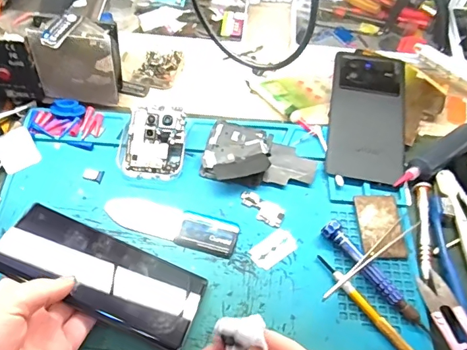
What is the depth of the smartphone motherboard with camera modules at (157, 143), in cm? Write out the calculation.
Edges: (153, 106), (153, 178)
Real size across the view ≈ 7.0 cm
Size in pixels = 178 - 106 = 72 px
Focal length ≈ 440 px
Distance from the camera = focal length × real size / size in pixels = 440 × 7.0 / 72 = 42.8 cm
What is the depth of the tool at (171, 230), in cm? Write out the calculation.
Edges: (104, 205), (236, 244)
Real size across the view ≈ 12.5 cm
Size in pixels = √((236 - 104)² + (244 - 205)²) = 138 px
Distance from the camera = focal length × real size / size in pixels = 440 × 12.5 / 138 = 39.9 cm
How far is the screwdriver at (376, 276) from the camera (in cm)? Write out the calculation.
Edges: (326, 224), (429, 331)
Real size across the view ≈ 12.4 cm
Size in pixels = √((429 - 326)² + (331 - 224)²) = 149 px
Distance from the camera = focal length × real size / size in pixels = 440 × 12.4 / 149 = 36.6 cm
